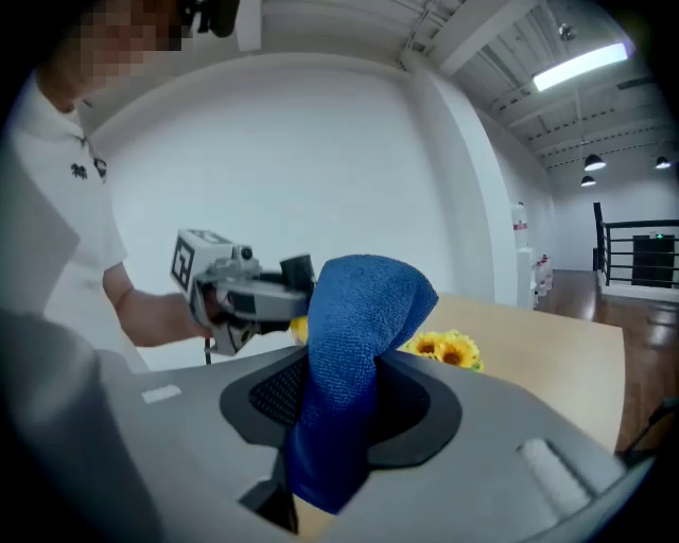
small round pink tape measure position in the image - No small round pink tape measure in this image
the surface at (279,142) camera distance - 26.8 inches
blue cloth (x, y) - (367,307)
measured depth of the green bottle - Not in the image
